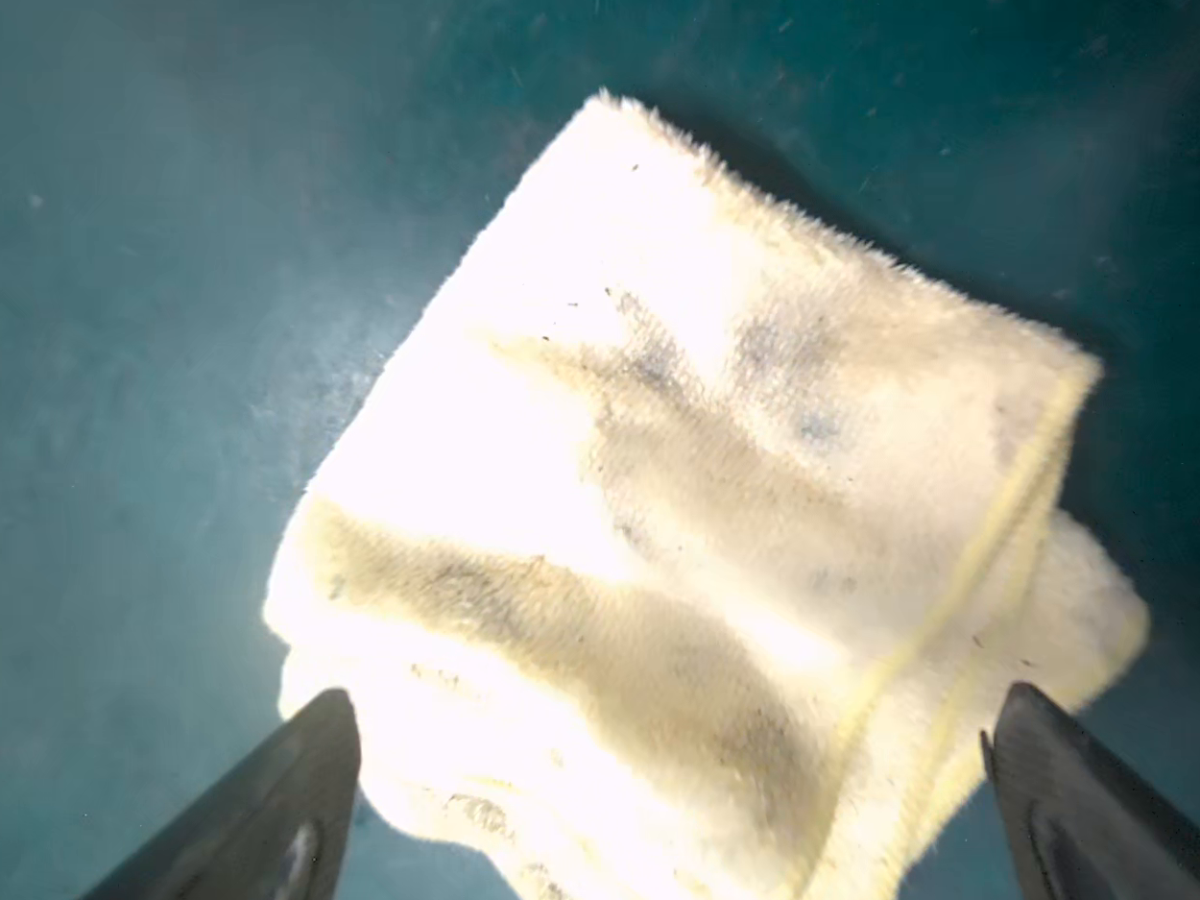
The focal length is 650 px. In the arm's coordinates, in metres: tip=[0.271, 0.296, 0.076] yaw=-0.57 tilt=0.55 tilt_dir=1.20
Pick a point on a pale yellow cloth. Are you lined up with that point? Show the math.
Pale yellow cloth: pixel (682, 494)
Spot straight below the gripper: (689, 622)
Error right in the image ≈ -0.001 m
Error up in the image ≈ 0.026 m
Image right, in the arm's axes = (cos(yaw), sin(yaw)) = (cos(-0.57), sin(-0.57)) = (0.842, -0.540)
Image up, in the arm's axes = (-sin(yaw), cos(yaw)) = (0.540, 0.842)
Move = error right × image right + error up × image up = -0.001 × (0.842, -0.540) + 0.026 × (0.540, 0.842) = (0.013, 0.022) m
New position = tip + move = (0.271, 0.296) + (0.013, 0.022) = (0.284, 0.318) m
Length of the move = √(0.013² + 0.022²) = 0.026 m
Lined up (within 0.02 m)? 0.026 ≥ 0.02, so no
